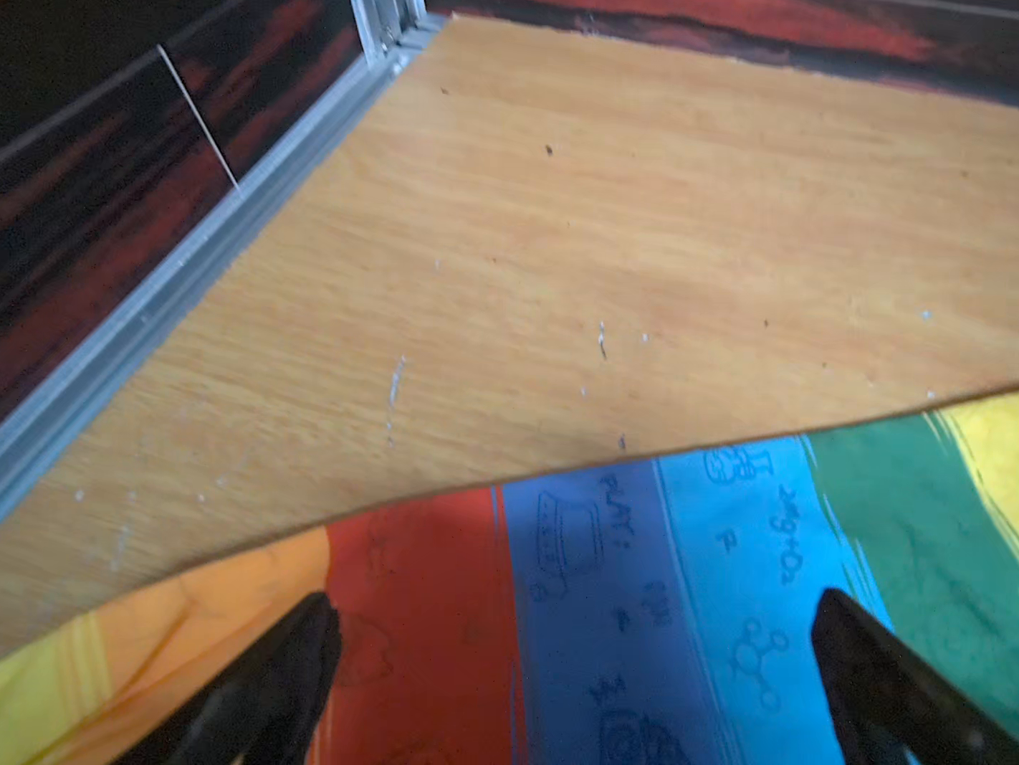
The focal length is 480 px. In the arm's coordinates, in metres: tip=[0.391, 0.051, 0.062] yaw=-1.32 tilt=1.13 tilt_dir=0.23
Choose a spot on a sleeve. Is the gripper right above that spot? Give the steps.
Sleeve: at (603, 576)
Going straight down, the gripper lands at: (543, 647)
Offset right in the image ≈ 0.018 m
Offset up in the image ≈ 0.018 m
Image right, in the arm's axes = (cos(yaw), sin(yaw)) = (cos(-1.32), sin(-1.32)) = (0.248, -0.969)
Image up, in the arm's axes = (-sin(yaw), cos(yaw)) = (0.969, 0.248)
Move = offset right × image right + offset up × image up = 0.018 × (0.248, -0.969) + 0.018 × (0.969, 0.248) = (0.022, -0.013) m
New position = tip + move = (0.391, 0.051) + (0.022, -0.013) = (0.413, 0.038) m
Length of the move = √(0.022² + (-0.013)²) = 0.026 m
Lined up (within 0.02 m)? 0.026 ≥ 0.02, so no
